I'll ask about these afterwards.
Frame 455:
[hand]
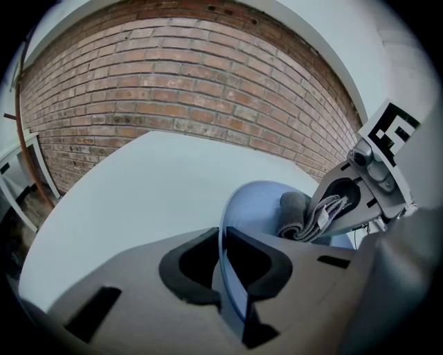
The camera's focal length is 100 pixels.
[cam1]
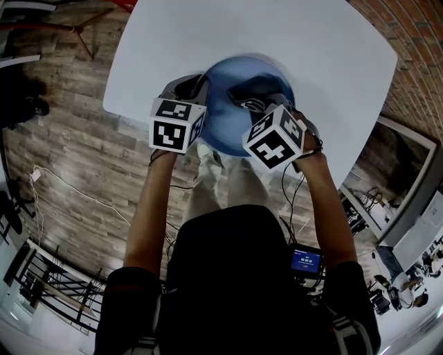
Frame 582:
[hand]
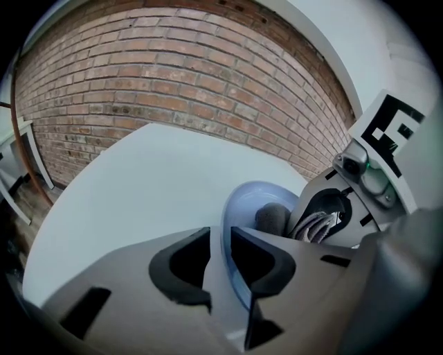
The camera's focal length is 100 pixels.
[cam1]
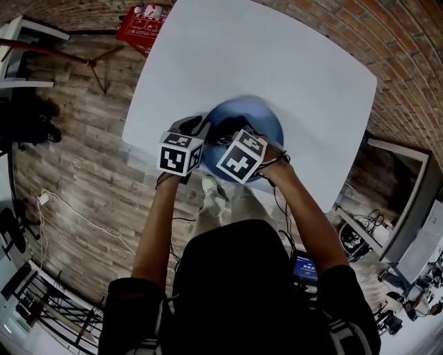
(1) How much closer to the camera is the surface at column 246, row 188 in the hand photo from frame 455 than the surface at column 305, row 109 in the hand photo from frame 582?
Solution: 28.9 centimeters.
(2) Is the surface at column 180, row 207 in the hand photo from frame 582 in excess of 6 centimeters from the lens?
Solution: Yes.
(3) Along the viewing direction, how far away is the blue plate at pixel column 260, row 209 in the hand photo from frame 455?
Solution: 16.4 centimeters.
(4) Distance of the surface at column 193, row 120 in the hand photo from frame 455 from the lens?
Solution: 41.9 centimeters.
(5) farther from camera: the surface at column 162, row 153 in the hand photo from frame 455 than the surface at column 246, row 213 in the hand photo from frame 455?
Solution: Yes.
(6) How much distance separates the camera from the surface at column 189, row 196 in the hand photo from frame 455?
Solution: 17.0 centimeters.
